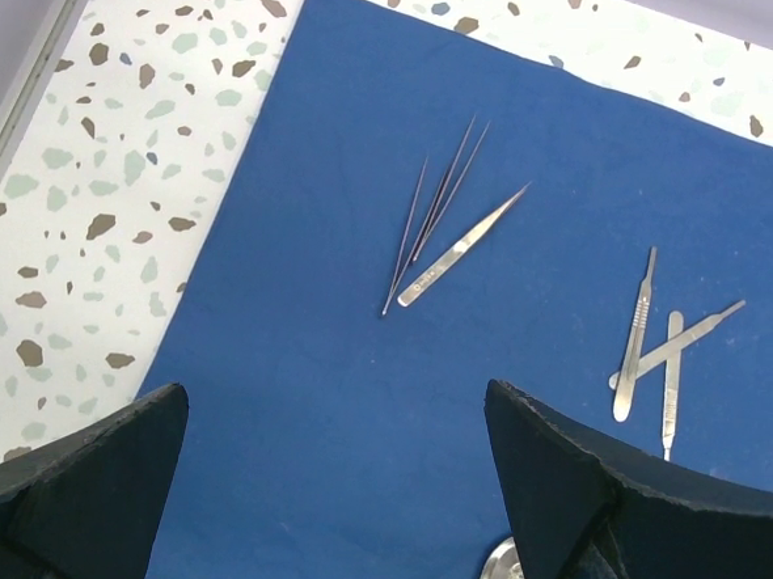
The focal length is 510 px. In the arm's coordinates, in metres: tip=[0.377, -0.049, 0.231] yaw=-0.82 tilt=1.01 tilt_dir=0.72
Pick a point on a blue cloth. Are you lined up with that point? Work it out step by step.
Blue cloth: at (337, 485)
Going straight down, the gripper lands at: (335, 392)
Error right in the image ≈ 0.002 m
Error up in the image ≈ -0.062 m
Image right, in the arm's axes = (cos(yaw), sin(yaw)) = (cos(-0.82), sin(-0.82)) = (0.682, -0.731)
Image up, in the arm's axes = (-sin(yaw), cos(yaw)) = (0.731, 0.682)
Move = error right × image right + error up × image up = 0.002 × (0.682, -0.731) + (-0.062) × (0.731, 0.682) = (-0.044, -0.044) m
New position = tip + move = (0.377, -0.049) + (-0.044, -0.044) = (0.333, -0.093) m
Distance to move = √((-0.044)² + (-0.044)²) = 0.062 m
Lined up (within 0.02 m)? 0.062 ≥ 0.02, so no
